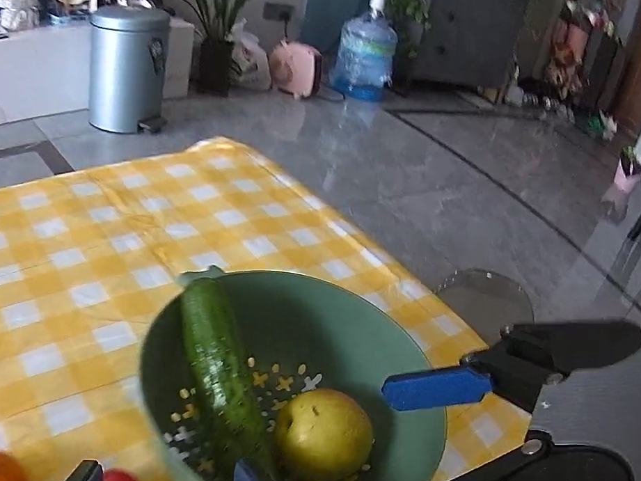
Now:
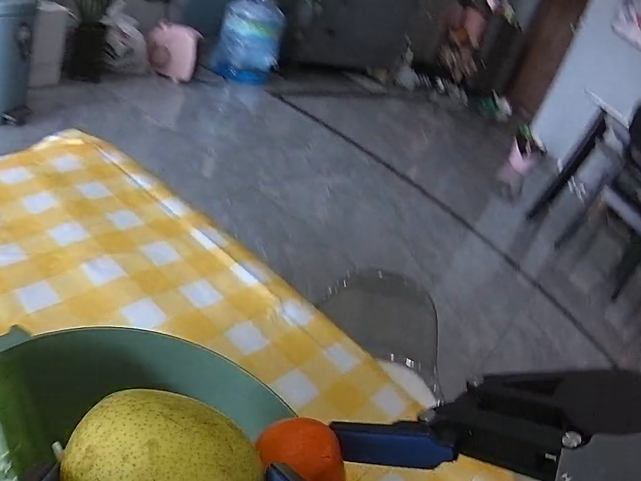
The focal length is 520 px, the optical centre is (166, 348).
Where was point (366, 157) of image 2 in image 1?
[477, 174]
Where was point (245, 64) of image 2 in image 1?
[361, 81]
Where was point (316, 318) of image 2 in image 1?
[428, 295]
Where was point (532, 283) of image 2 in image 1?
[633, 304]
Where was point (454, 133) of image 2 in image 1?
[561, 152]
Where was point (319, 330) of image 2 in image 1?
[430, 304]
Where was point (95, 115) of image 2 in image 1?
[225, 128]
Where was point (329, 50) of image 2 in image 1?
[441, 68]
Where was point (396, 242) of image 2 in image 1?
[504, 256]
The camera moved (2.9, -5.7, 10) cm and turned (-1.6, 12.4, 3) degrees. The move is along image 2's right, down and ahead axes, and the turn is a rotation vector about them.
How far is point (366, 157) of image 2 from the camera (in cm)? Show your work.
In image 1: (477, 174)
Lens distortion: too large to triangulate
Estimated depth ≈ 189.8 cm
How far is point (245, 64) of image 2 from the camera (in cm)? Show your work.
In image 1: (361, 81)
Lens distortion: too large to triangulate
Estimated depth ≈ 214.6 cm
